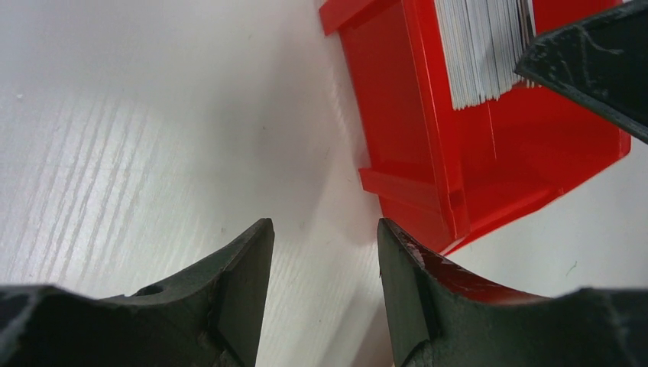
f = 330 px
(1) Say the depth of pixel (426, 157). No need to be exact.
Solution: 14 centimeters
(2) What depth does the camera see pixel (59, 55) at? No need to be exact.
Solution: 14 centimeters
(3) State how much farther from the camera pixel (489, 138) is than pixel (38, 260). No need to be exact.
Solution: 8 centimeters
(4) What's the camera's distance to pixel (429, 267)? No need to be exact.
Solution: 9 centimeters
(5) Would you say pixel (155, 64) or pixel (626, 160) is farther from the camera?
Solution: Pixel (626, 160)
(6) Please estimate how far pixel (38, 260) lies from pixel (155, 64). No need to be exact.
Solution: 10 centimeters
